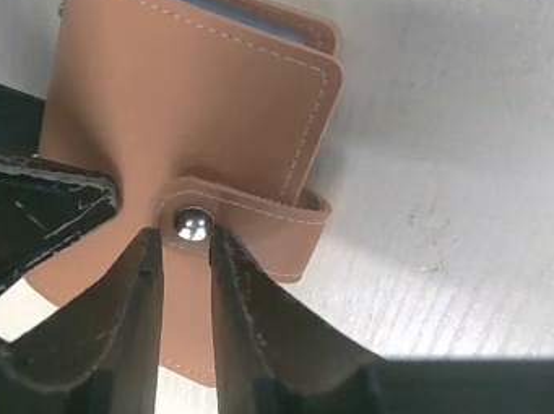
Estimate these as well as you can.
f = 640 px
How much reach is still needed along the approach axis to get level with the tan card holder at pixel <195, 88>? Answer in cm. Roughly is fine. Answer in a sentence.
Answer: The approach-axis offset between the TCP and the tan card holder at pixel <195, 88> is 3 cm.
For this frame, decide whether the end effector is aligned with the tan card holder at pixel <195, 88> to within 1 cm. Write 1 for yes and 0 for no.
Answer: 0
